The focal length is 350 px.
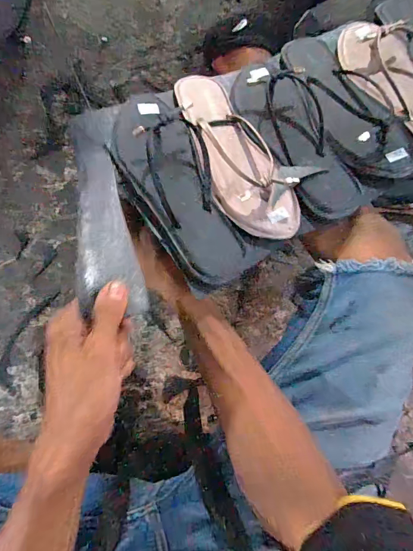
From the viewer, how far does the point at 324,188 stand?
43.1 cm

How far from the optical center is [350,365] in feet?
1.287

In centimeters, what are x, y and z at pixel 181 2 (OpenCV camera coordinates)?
(-4.1, -44.7, 54.8)

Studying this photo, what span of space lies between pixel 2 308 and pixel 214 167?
41.9 cm

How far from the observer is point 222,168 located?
412 millimetres

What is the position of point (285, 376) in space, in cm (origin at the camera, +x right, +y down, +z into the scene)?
(9.0, 11.4, 41.8)

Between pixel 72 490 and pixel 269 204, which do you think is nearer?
pixel 72 490

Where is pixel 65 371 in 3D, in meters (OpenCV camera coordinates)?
(-0.105, 0.070, 0.263)

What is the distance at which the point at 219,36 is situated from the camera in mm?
551

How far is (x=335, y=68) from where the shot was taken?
0.478 metres

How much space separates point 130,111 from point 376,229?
0.329 meters

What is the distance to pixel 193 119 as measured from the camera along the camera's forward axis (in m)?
0.433

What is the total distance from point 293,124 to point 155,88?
0.881ft

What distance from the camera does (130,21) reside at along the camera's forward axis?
55.2 cm

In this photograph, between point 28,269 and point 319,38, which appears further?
point 28,269

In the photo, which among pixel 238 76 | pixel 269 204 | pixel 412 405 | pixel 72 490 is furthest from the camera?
pixel 412 405

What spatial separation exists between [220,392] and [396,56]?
505 mm

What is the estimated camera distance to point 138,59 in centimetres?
56.3

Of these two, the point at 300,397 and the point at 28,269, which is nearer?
the point at 300,397

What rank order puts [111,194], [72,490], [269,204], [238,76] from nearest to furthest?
[72,490]
[111,194]
[269,204]
[238,76]

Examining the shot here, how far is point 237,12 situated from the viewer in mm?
544

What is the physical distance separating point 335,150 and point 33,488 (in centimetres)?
44.1

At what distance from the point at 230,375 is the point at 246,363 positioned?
0.083 feet
